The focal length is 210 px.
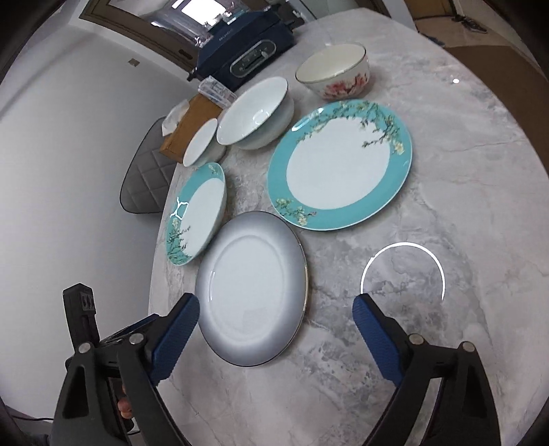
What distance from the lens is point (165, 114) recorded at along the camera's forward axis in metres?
1.084

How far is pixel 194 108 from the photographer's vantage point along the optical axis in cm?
49.5

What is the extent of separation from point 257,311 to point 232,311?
45 mm

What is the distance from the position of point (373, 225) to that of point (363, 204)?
0.074ft

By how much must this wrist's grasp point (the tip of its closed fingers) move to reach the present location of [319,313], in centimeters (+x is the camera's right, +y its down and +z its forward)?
(4.3, 3.8, 6.4)

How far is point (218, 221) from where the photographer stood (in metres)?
0.313

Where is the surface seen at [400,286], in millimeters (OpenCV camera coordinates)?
(110, 43, 158)

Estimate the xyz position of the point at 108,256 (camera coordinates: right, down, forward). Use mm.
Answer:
(-701, 80, 679)

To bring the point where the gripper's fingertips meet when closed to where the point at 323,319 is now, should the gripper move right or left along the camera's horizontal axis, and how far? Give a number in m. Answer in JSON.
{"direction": "right", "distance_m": 0.046}

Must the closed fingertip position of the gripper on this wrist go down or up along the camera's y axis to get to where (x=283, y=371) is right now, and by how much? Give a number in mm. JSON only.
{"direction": "down", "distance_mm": 109}

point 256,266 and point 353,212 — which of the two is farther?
point 256,266

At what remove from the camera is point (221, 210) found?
308 mm

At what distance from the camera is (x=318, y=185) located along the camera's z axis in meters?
0.232

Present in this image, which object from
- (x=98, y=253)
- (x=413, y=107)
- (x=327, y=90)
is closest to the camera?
(x=413, y=107)

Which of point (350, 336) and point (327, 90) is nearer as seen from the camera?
point (350, 336)

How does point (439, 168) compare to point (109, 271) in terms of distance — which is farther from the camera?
point (109, 271)

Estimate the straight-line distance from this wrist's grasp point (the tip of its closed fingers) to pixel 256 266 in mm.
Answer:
129

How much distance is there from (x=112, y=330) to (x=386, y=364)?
961mm

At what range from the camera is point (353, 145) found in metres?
0.219

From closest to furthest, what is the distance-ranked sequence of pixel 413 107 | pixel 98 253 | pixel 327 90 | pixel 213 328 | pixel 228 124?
pixel 413 107 < pixel 327 90 < pixel 213 328 < pixel 228 124 < pixel 98 253

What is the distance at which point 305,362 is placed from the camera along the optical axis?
0.185 metres

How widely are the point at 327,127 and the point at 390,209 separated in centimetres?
14.6

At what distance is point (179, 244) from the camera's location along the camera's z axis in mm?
401

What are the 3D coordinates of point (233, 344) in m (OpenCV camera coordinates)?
(-0.054, 0.137, 0.241)

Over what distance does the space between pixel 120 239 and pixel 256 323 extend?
2.760 feet

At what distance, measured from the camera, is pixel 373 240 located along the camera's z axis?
7.17 inches

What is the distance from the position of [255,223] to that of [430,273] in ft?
0.684
